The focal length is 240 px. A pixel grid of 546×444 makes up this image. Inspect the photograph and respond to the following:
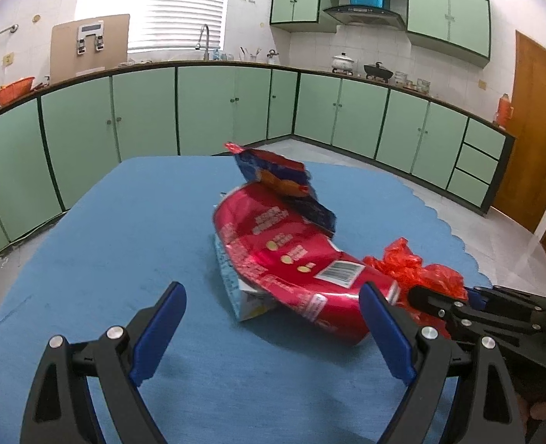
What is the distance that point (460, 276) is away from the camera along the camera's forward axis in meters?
0.140

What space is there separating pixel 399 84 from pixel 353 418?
229.7 cm

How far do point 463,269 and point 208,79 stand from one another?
1.693m

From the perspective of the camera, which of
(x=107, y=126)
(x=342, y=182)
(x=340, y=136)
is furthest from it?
(x=340, y=136)

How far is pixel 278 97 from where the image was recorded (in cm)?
200.0

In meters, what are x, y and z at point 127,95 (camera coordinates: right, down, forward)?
(-0.830, -0.722, 1.012)

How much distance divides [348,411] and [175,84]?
1.627 m

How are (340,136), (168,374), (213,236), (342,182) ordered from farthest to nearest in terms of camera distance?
(340,136) > (342,182) > (213,236) > (168,374)

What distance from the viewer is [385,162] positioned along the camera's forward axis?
193.7 centimetres

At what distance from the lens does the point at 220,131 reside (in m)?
1.668

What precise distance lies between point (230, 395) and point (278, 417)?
3.3cm

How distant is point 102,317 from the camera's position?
14.2cm

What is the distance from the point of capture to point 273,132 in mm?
2188

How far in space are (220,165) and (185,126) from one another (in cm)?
127.9

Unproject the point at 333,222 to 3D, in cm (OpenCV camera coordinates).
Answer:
(5.4, 0.0, 20.6)

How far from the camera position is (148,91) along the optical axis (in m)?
1.110

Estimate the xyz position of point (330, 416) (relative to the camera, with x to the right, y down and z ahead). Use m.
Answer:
(0.035, 0.120, 0.106)

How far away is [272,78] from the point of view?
183.2cm

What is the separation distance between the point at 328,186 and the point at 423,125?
6.011ft

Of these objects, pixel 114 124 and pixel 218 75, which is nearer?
pixel 114 124

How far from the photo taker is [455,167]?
4.943ft

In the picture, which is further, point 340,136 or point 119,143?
point 340,136

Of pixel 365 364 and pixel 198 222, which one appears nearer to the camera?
pixel 365 364
